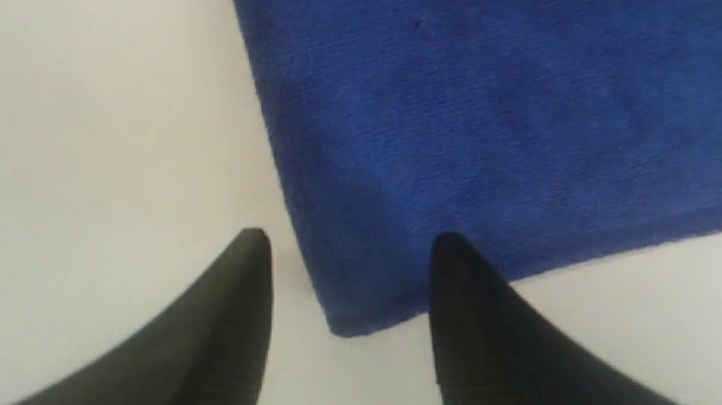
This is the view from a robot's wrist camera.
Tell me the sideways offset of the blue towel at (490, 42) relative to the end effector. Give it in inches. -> Right by 1.3 inches
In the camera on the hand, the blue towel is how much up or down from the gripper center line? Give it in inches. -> Up by 1.6 inches
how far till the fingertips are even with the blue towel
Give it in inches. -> About 1.2 inches
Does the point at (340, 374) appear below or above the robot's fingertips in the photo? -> Below
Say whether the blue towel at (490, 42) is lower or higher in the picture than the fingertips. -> Higher
